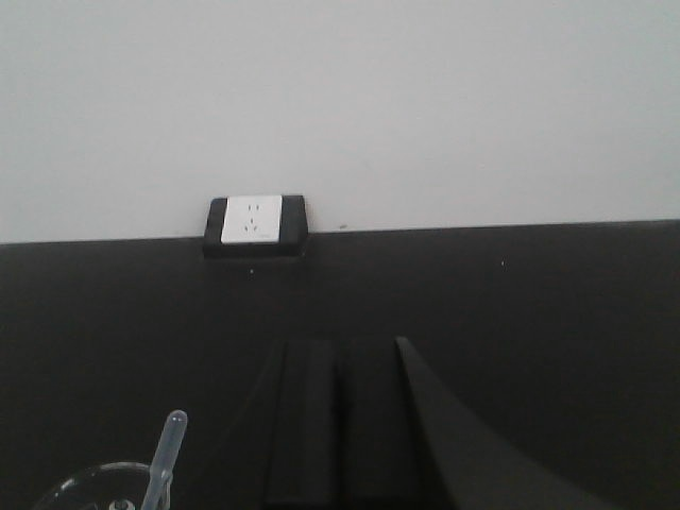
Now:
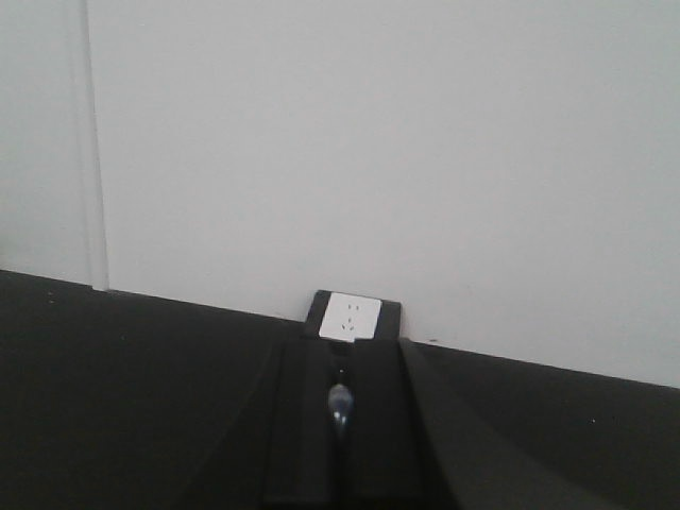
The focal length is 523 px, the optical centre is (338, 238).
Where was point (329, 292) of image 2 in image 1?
[226, 198]
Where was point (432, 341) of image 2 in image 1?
[342, 227]
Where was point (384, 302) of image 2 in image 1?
[285, 197]
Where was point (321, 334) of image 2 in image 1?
[224, 240]
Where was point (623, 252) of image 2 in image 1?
[508, 95]
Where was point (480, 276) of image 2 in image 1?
[376, 150]
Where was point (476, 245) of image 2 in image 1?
[366, 117]
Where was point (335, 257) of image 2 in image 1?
[224, 159]
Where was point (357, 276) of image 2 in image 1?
[252, 175]
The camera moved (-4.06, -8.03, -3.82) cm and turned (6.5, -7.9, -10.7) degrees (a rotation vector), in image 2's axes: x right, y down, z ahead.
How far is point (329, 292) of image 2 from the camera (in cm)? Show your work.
Match in image 1: (226, 198)
Lens distortion: small
With the camera's turn undone = (226, 198) rotated by (-6.5, 7.9, 10.7) degrees = (303, 244)
Shift in y = 244 − 292 = -48 px
Pixels from centre = 244 − 238 = 6 px
Depth = (focal length × move down − pixels from centre × move ahead) ÷ shift = (523 × (-8.03) − 6 × (-3.82)) ÷ (-48) = (-4199.69 − (-22.92)) ÷ (-48) = -4176.77 ÷ (-48) = 87.0 cm
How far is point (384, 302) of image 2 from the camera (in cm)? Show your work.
Match in image 1: (285, 197)
Lens distortion: small
With the camera's turn undone = (285, 197) rotated by (-6.5, 7.9, 10.7) degrees = (360, 254)
Shift in y = 254 − 302 = -48 px
Pixels from centre = 254 − 238 = 16 px
Depth = (focal length × move down − pixels from centre × move ahead) ÷ shift = (523 × (-8.03) − 16 × (-3.82)) ÷ (-48) = (-4199.69 − (-61.12)) ÷ (-48) = -4138.57 ÷ (-48) = 86.2 cm
